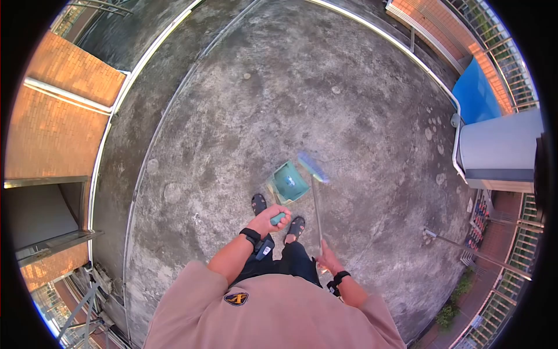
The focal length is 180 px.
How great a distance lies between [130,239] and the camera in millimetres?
1218

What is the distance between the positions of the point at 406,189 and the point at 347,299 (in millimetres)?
1229

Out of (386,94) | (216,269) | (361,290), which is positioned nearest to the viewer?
(216,269)

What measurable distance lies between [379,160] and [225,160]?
1.15 m

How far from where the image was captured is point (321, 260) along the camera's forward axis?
1.847 ft

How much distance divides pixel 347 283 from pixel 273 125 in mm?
1071

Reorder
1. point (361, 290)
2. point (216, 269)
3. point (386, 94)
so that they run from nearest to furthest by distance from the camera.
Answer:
point (216, 269)
point (361, 290)
point (386, 94)

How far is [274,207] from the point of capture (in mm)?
537

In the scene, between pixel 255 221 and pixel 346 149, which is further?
pixel 346 149

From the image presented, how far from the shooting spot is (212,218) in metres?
1.25

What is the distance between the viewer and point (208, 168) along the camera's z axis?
1241mm

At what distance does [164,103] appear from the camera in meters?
1.29

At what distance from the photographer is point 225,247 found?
1.335 ft

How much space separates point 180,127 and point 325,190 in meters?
1.21

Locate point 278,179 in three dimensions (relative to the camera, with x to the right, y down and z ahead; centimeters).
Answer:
(1.5, 1.2, 120.9)

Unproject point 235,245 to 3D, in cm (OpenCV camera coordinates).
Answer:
(-10.2, 17.1, 42.4)

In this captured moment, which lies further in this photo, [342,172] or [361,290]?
[342,172]

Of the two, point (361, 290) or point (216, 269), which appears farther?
point (361, 290)

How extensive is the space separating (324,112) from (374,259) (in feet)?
4.08

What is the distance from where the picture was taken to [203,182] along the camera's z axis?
1237 mm

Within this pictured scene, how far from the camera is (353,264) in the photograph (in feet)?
4.01

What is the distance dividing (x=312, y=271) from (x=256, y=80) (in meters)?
1.28

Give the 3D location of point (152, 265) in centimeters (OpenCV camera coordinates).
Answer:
(-116.5, 83.4, 123.3)
